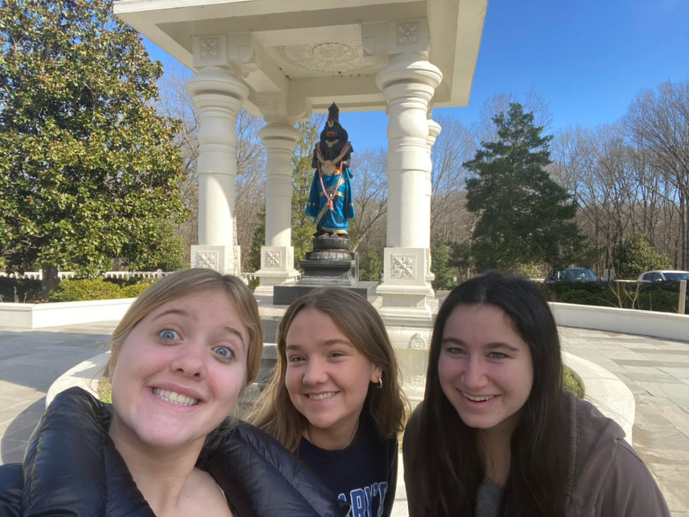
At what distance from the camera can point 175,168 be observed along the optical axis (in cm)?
1295

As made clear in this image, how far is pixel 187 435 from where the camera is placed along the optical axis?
3.28ft

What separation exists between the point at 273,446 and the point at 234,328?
16.0 inches

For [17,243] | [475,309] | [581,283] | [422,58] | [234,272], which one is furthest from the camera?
[581,283]

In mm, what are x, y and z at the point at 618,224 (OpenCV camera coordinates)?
(17903, -2203, 26422)

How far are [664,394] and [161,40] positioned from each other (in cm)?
910

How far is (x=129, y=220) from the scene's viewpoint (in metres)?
12.2

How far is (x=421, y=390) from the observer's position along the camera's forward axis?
4.73m

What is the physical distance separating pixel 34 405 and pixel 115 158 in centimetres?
895

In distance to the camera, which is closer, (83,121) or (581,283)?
(83,121)

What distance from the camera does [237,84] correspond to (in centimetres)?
615

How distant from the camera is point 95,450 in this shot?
2.73 ft

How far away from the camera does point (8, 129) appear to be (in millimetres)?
11312

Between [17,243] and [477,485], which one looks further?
[17,243]

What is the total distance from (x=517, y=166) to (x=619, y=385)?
52.0ft

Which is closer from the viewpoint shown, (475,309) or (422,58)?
(475,309)

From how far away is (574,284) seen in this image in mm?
14539

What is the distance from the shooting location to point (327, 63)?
7.78 meters

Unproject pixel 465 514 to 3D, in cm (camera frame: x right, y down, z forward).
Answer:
(43, 90, 142)

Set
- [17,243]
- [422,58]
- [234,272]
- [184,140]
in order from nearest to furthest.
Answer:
[422,58] < [234,272] < [17,243] < [184,140]

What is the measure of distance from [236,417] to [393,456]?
0.74 metres

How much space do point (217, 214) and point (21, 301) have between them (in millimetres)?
11323

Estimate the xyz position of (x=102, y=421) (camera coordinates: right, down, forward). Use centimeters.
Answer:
(-62, 42, 103)
